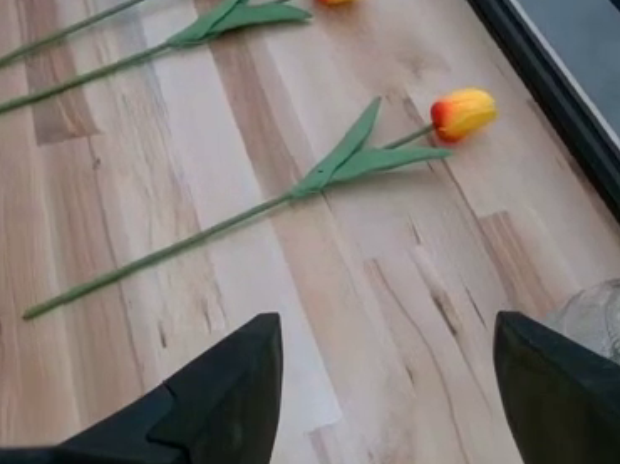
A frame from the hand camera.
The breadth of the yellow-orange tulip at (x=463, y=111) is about 3.0 centimeters.
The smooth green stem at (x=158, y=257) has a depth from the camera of 32.9 centimeters.
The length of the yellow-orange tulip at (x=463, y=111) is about 4.3 centimeters.
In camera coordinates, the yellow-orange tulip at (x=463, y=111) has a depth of 37.2 centimeters.
